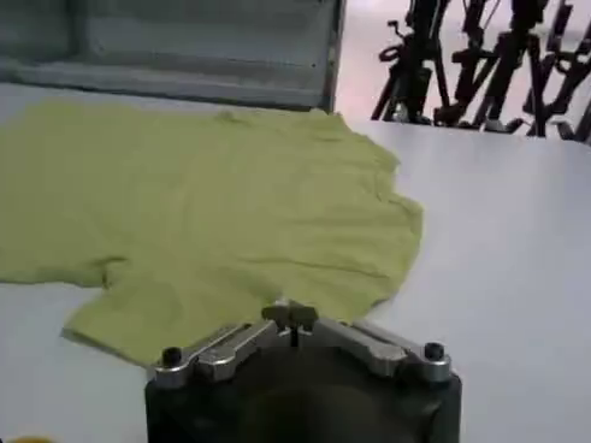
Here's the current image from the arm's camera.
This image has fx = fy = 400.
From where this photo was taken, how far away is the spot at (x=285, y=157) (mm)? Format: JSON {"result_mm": 491}
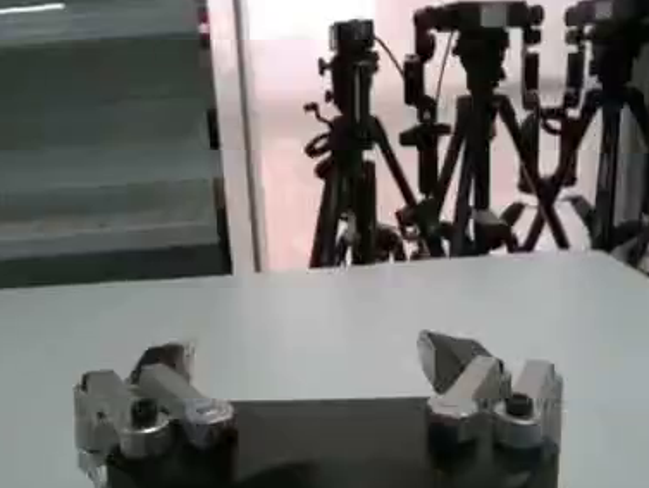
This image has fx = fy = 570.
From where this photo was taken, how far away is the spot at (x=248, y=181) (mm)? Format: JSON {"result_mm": 1324}
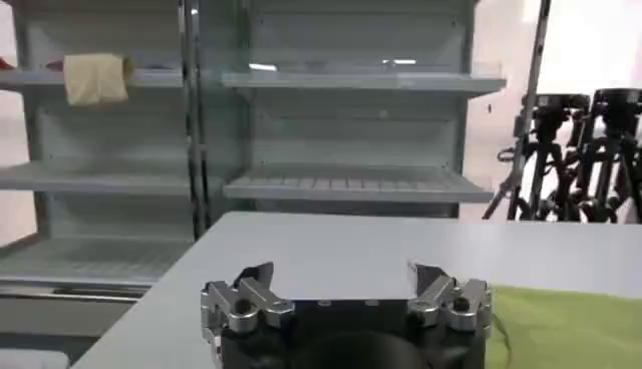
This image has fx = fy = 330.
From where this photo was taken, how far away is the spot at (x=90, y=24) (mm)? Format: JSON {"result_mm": 1352}
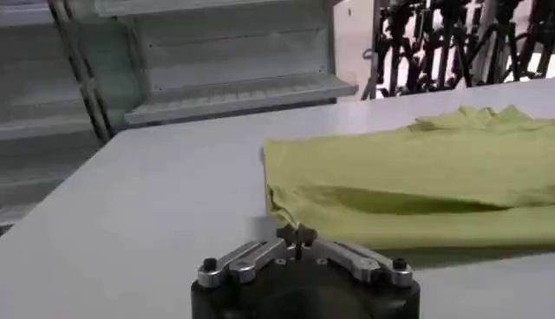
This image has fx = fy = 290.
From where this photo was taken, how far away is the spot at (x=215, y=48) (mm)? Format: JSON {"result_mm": 1341}
